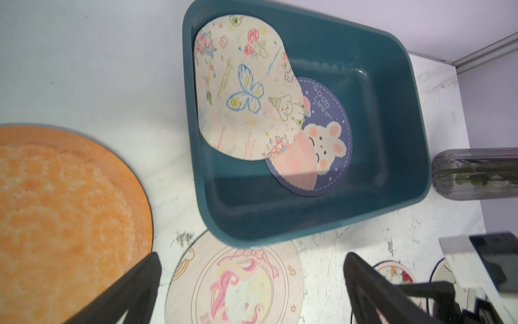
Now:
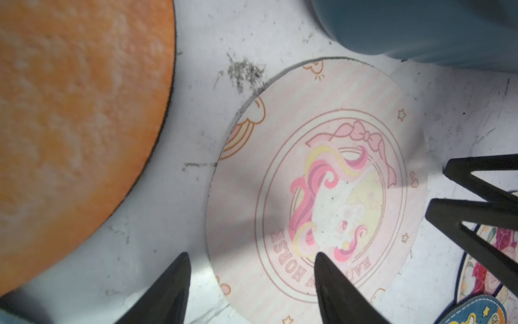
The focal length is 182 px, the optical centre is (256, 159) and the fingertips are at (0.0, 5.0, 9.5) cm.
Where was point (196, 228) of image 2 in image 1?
[161, 318]
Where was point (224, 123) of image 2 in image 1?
[174, 263]
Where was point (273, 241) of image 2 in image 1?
[202, 321]
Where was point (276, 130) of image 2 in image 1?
[200, 261]
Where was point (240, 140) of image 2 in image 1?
[182, 269]
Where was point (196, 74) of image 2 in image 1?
[162, 244]
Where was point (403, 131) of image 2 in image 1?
[277, 245]
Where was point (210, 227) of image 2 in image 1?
[167, 317]
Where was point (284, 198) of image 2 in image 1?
[207, 295]
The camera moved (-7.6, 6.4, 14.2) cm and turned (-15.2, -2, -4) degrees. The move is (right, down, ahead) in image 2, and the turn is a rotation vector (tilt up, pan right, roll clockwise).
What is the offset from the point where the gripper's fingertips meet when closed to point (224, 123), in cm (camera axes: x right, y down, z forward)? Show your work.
Same point in image 1: (174, 263)
Lens distortion: small, but non-square pixels can throw off triangulation
Estimated depth ≈ 9.3 cm
Right of the camera = (x - centre x) × depth / focal length = (224 - 256) × 9.3 / 182 = -1.6 cm
Down from the camera = (y - centre y) × depth / focal length = (123 - 159) × 9.3 / 182 = -1.8 cm
From the fingertips = (right, down, depth) - fingertips = (-1.6, -1.8, 9.3) - (0.0, 5.0, 9.5) = (-1.6, -6.8, -0.2) cm
Would closing now pinch that exact spot? no
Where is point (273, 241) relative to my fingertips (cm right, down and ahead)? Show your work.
Same point in image 1: (202, 321)
Lens distortion: small
Corrected for the turn = (202, 321) rotated by (15.2, 2, 4) degrees = (209, 246)
Shift in x = 209 - 273 = -64 px
Pixels from centre = 209 - 256 = -47 px
Depth = (focal length × move right - pixels from centre × move ahead) / shift = (182 × (-7.6) - (-47) × 14.2) / (-64) = (-1383.2 - (-667.4)) / (-64) = -715.8 / (-64) = 11.2 cm
Right of the camera ≈ 1.1 cm
Down from the camera ≈ 4.7 cm
From the fingertips = (right, down, depth) - fingertips = (1.1, 4.7, 11.2) - (0.0, 5.0, 9.5) = (1.1, -0.3, 1.7) cm
Would closing now pinch that exact spot? no
